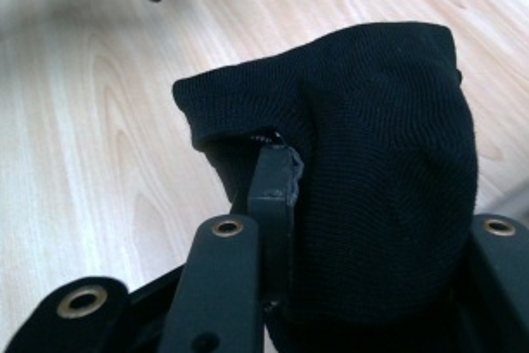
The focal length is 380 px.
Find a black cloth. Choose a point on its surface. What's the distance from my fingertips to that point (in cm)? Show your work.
Where the fingertips would meet: at (340, 170), depth ≈ 11.2 cm
Black cloth: at (358, 97), depth ≈ 7.9 cm
Ahead = object depth − fingertip depth = 7.9 − 11.2 = -3.3 cm
Right of the fingertips ≈ 0.1 cm
Down from the fingertips ≈ -1.7 cm
Straight-line distance = √(ahead² + right² + down²) = √((-3.3)² + 0.1² + (-1.7)²) = 3.7 cm
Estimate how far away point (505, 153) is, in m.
0.240
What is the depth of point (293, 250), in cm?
7.6
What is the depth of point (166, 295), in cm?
6.8
